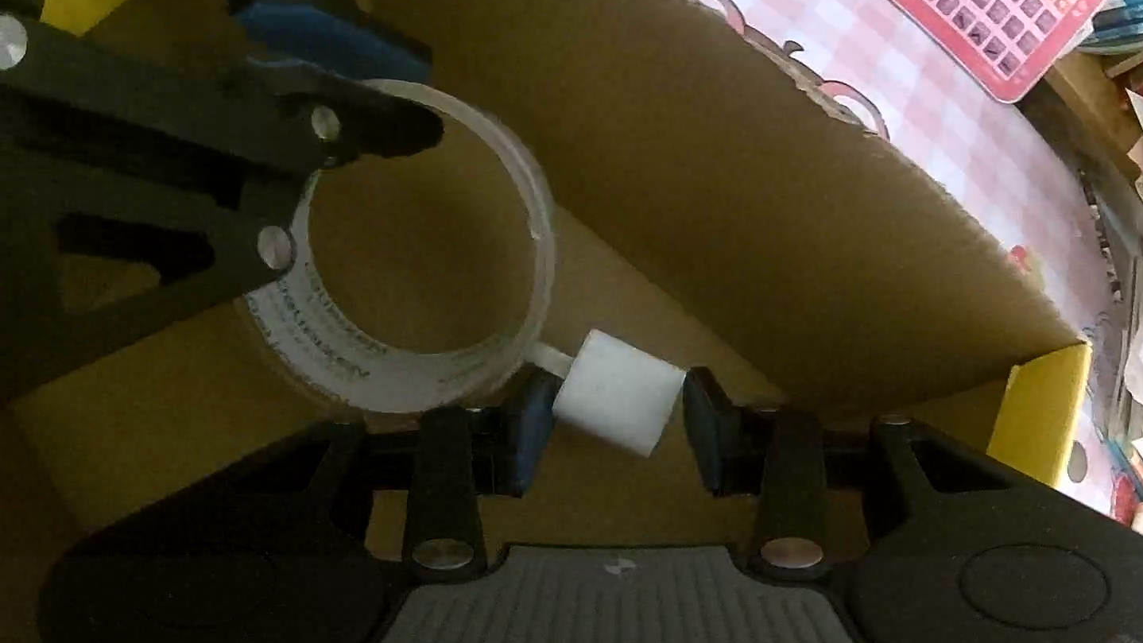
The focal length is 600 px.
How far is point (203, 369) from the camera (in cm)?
15.9
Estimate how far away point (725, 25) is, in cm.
11.8
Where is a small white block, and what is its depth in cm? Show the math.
Location: (620, 393)
Edge pixels: (569, 370), (669, 416)
Span in the image = sqrt((669 - 569)^2 + (416 - 370)^2) = 110 px
Actual span: about 2.4 cm
Distance = focal length * actual span / span in the image = 600 * 2.4 / 110 = 13.1 cm
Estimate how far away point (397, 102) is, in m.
0.12
